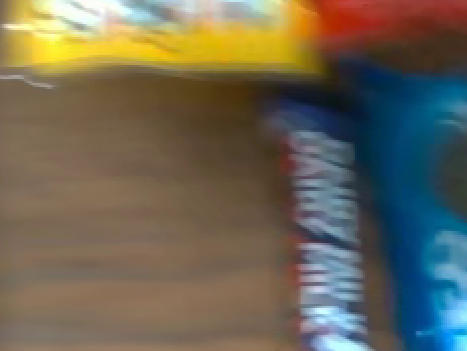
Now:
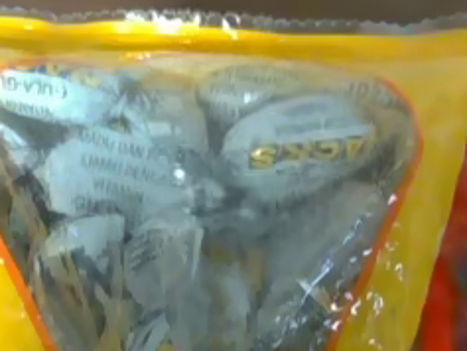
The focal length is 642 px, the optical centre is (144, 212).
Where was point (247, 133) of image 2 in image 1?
out of view
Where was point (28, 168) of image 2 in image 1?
out of view
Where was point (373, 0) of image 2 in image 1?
out of view
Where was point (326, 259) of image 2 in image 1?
out of view
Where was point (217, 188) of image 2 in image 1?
out of view
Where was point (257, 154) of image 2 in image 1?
out of view
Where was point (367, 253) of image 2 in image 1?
out of view
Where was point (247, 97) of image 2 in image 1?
out of view
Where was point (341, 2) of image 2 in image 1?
out of view
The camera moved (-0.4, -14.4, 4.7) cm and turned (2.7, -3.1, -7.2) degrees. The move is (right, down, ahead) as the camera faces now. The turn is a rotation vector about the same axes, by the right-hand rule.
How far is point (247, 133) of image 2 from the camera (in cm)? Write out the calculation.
In image 1: out of view, so can't triangulate
Estimated depth: about 10.3 cm
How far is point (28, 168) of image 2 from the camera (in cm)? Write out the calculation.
In image 1: out of view, so can't triangulate
Estimated depth: about 10.2 cm
